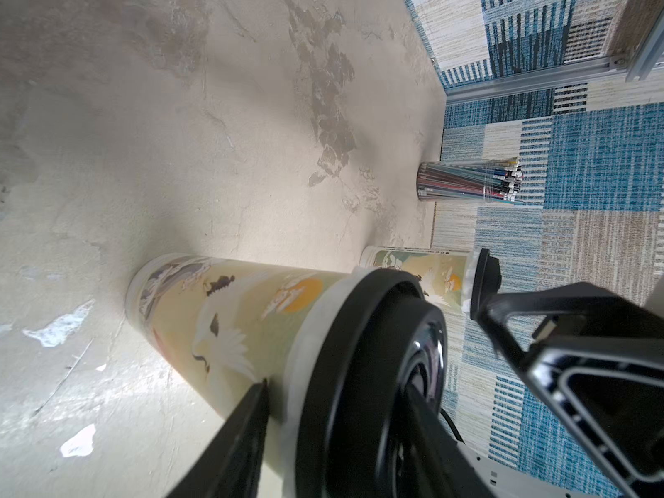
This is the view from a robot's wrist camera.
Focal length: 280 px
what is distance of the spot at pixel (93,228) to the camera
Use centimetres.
15.7
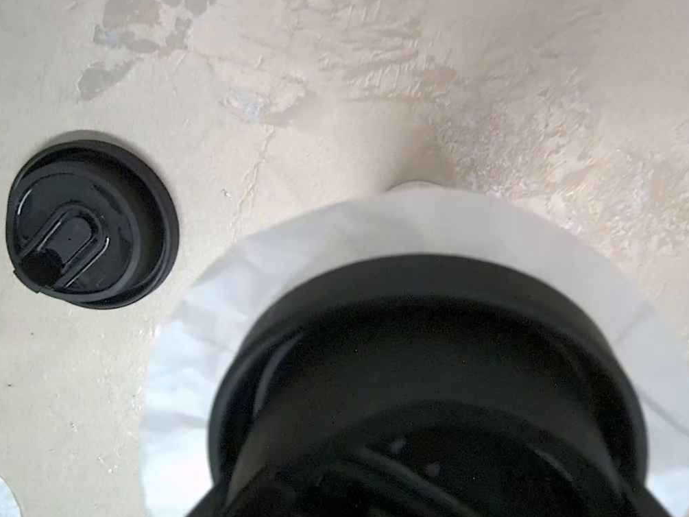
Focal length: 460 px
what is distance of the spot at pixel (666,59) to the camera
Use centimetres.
21.8
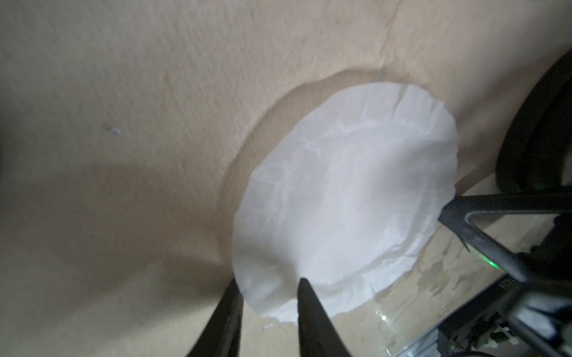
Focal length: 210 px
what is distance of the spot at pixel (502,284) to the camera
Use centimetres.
22.2
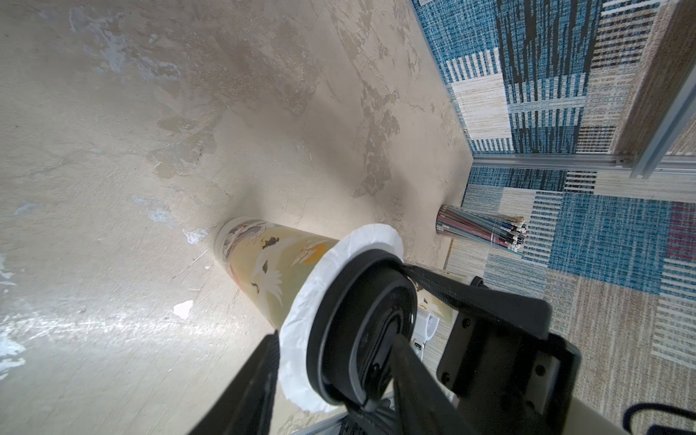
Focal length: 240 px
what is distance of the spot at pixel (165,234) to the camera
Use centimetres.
21.8
